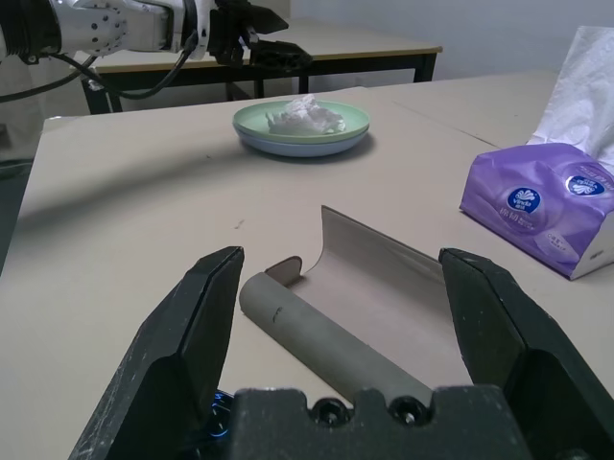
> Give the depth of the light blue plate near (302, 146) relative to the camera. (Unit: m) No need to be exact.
0.46 m
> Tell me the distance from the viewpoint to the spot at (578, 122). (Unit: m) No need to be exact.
0.32 m
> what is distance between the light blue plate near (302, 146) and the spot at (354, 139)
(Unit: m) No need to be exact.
0.07 m
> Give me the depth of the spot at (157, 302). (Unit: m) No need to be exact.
0.26 m
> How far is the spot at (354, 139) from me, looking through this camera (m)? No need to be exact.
0.48 m
